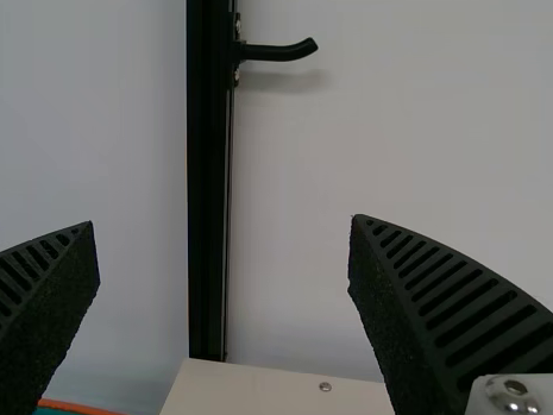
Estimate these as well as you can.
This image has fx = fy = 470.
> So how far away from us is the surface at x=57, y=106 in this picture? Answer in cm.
51.2 cm
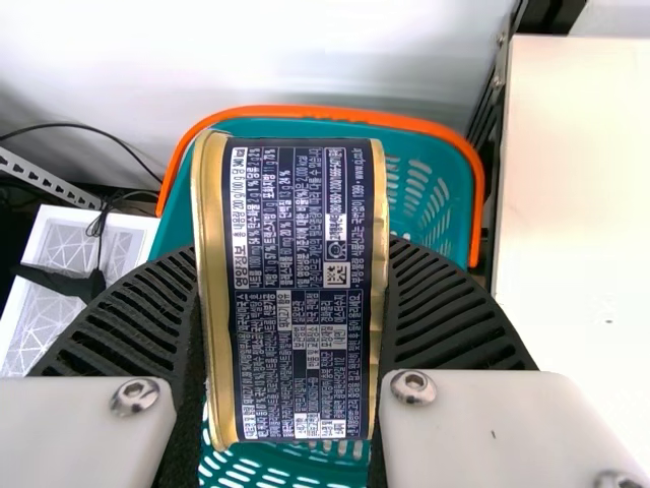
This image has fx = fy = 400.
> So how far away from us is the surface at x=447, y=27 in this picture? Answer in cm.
38.4 cm
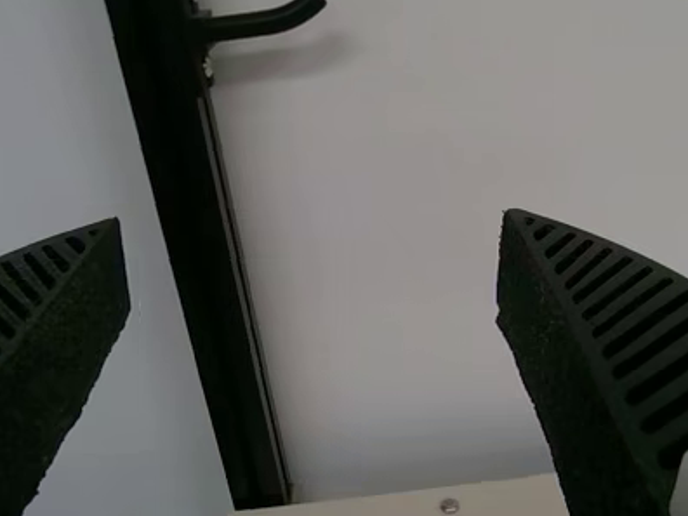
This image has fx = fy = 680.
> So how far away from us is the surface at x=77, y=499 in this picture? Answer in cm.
59.6 cm
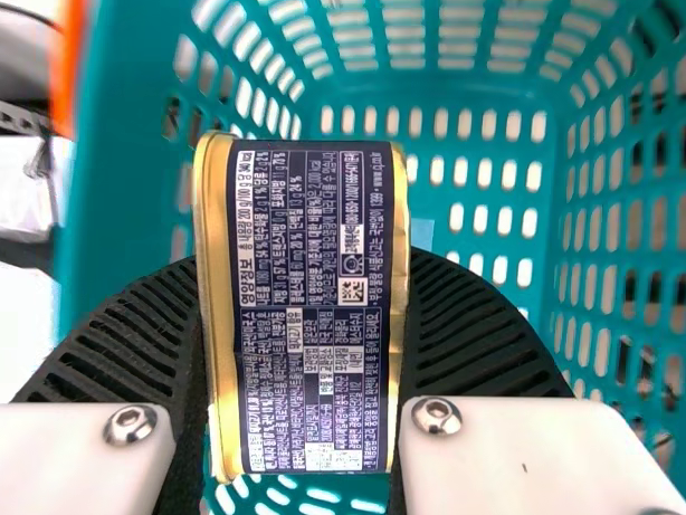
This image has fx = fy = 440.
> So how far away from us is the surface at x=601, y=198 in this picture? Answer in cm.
25.4 cm
